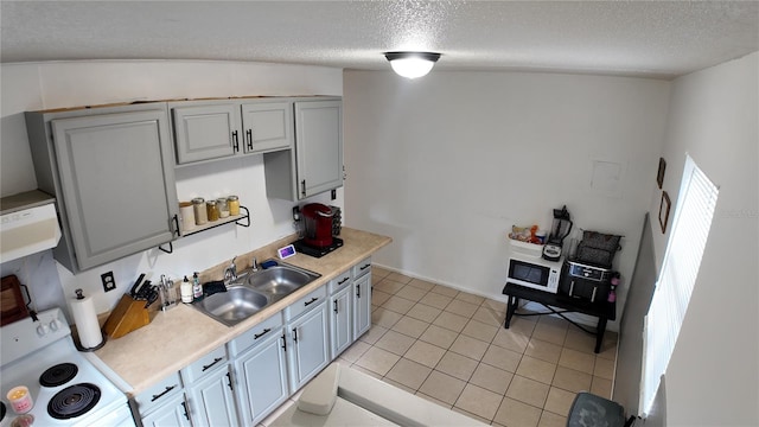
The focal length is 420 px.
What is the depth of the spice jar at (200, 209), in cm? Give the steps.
Endpoints: (198, 197), (202, 225)
Actual span ~ 18.5 cm
Apparent span = sqrt((202 - 198)**2 + (225 - 197)**2) = 28 px
Distance from the camera = focal length * actual span / apparent span = 420 * 18.5 / 28 = 277.5 cm
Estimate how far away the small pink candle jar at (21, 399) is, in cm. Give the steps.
Endpoints: (20, 385), (20, 414)
Actual span ~ 12.8 cm
Apparent span = 414 - 385 = 29 px
Distance from the camera = focal length * actual span / apparent span = 420 * 12.8 / 29 = 185.4 cm
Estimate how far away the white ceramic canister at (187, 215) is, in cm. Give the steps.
Endpoints: (186, 201), (188, 231)
Actual span ~ 19.1 cm
Apparent span = sqrt((188 - 186)**2 + (231 - 201)**2) = 30 px
Distance from the camera = focal length * actual span / apparent span = 420 * 19.1 / 30 = 267.4 cm
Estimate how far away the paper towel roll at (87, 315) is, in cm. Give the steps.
Endpoints: (78, 288), (94, 349)
Actual span ~ 33.8 cm
Apparent span = sqrt((94 - 78)**2 + (349 - 288)**2) = 63 px
Distance from the camera = focal length * actual span / apparent span = 420 * 33.8 / 63 = 225.3 cm
